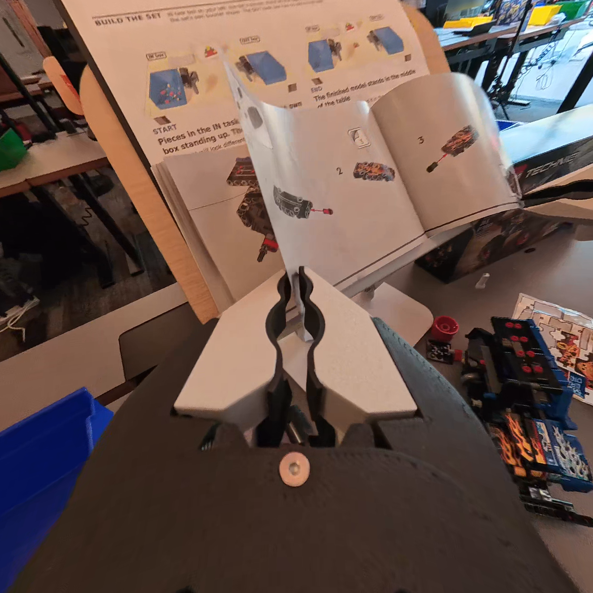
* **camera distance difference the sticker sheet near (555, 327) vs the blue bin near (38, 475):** 8 centimetres
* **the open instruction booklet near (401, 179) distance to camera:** 22 centimetres
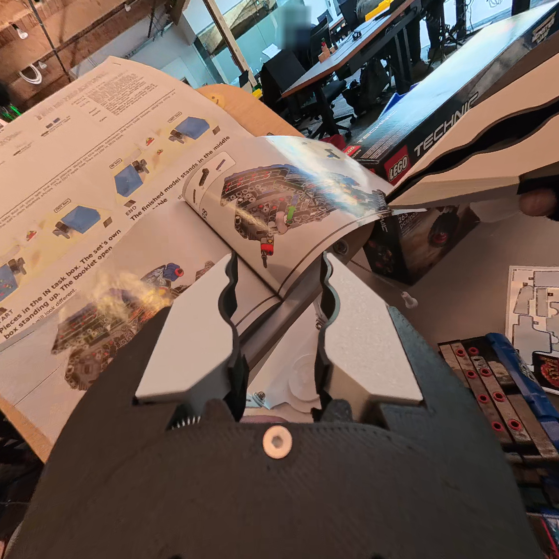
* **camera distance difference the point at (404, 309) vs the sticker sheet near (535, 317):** 8 centimetres
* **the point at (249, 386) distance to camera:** 36 centimetres
